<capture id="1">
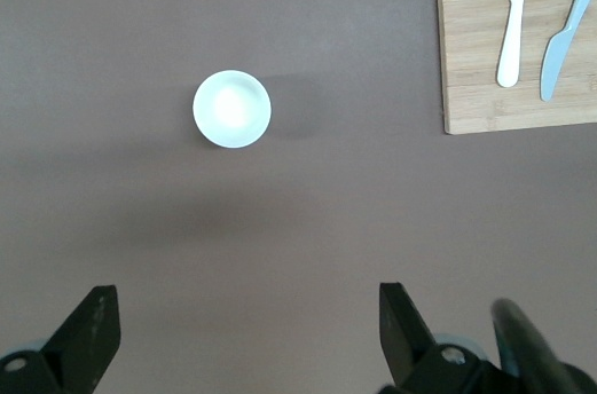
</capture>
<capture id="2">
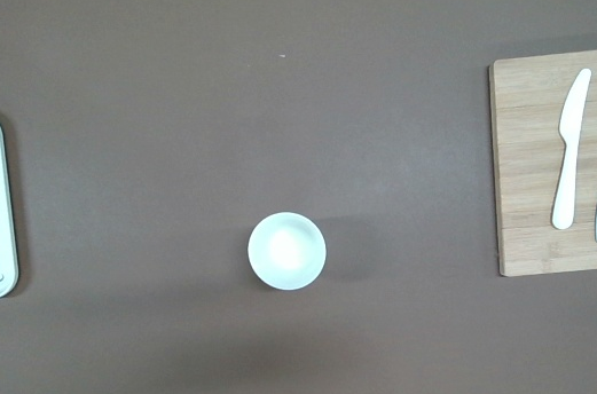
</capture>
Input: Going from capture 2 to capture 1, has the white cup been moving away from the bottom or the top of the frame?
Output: the bottom
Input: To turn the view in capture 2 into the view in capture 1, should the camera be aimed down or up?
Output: down
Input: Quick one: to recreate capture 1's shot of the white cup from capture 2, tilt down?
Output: yes
